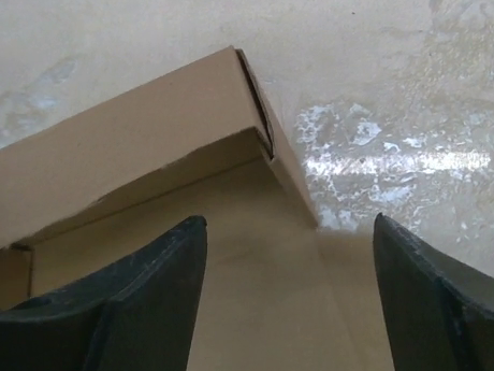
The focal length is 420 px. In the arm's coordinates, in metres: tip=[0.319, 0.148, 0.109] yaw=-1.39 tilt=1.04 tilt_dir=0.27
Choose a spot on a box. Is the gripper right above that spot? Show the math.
Box: pixel (62, 202)
Going straight down, the gripper lands at: (313, 230)
Gap right in the picture ~ -0.072 m
Gap up in the picture ~ 0.007 m
Picture right, in the arm's axes = (cos(yaw), sin(yaw)) = (cos(-1.39), sin(-1.39)) = (0.180, -0.984)
Picture up, in the arm's axes = (-sin(yaw), cos(yaw)) = (0.984, 0.180)
Move = gap right * picture right + gap up * picture up = -0.072 * (0.180, -0.984) + 0.007 * (0.984, 0.180) = (-0.006, 0.072) m
Goal = tip + move = (0.319, 0.148) + (-0.006, 0.072) = (0.313, 0.220) m
Distance to move = sqrt((-0.006)**2 + 0.072**2) = 0.072 m
Lined up (within 0.02 m)? 0.072 >= 0.02, so no
